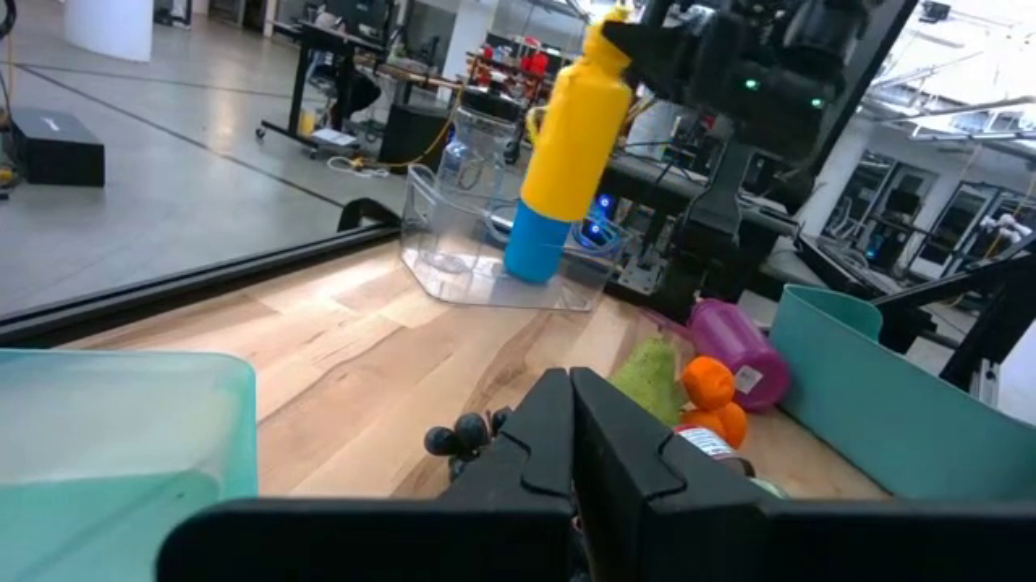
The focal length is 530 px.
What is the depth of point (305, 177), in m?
3.466
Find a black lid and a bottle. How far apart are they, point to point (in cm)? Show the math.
Black lid: pixel (491, 104), depth ≈ 55.9 cm
Bottle: pixel (573, 139), depth ≈ 47.5 cm
Offset across the image ≈ 10.2 cm
Depth offset = 55.9 - 47.5 = 8.4 cm
Distance = sqrt(offset across the image^2 + depth offset^2) = sqrt(10.2^2 + 8.4^2) = 13.2 cm
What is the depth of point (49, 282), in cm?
176.1
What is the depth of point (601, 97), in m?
0.456
